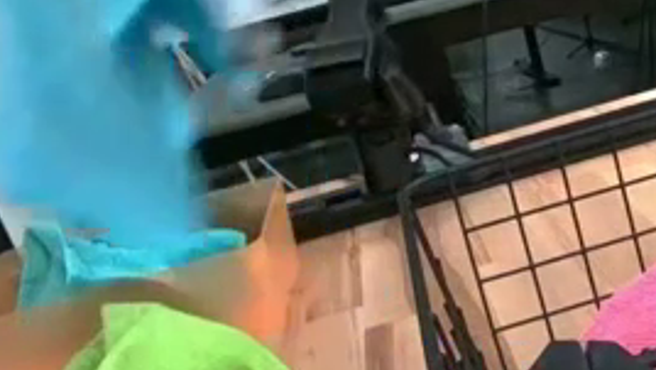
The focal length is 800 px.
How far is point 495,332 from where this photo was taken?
455mm

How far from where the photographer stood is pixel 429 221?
71.2 centimetres

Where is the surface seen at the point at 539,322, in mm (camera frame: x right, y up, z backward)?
(131, -85, -479)

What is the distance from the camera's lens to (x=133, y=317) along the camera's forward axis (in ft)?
1.536

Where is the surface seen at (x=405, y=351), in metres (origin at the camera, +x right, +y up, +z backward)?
(0.049, -0.106, -0.503)

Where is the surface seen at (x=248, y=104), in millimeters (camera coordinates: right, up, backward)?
(-110, 119, -1260)

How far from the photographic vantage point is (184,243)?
597mm

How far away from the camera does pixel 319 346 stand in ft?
1.819

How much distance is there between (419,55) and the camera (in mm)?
1096

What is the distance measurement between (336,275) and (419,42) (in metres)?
0.517

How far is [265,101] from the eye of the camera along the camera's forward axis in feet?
4.015

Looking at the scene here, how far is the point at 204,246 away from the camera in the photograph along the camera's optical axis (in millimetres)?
603

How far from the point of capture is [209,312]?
1.873 feet

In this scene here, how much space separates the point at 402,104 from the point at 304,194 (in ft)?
0.586
